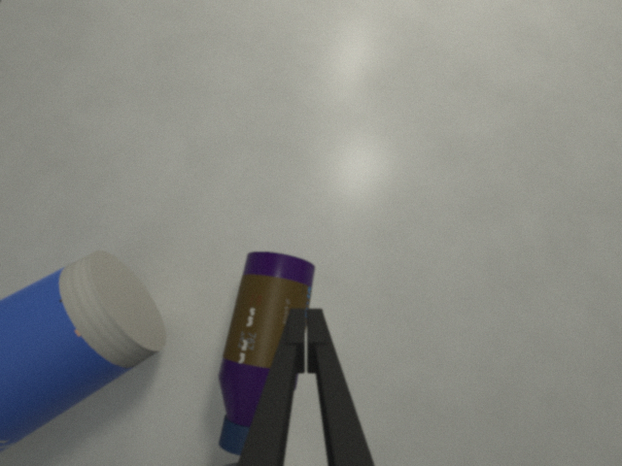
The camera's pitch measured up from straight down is 20 degrees.
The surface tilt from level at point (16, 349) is 8 degrees.
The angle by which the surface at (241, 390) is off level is 31 degrees.
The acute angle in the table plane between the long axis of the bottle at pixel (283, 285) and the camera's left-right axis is 81 degrees.
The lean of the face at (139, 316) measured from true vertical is 0 degrees.
